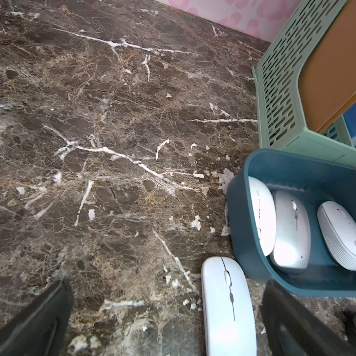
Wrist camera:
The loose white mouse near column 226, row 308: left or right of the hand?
right
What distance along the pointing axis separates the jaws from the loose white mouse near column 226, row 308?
around 6.8 centimeters
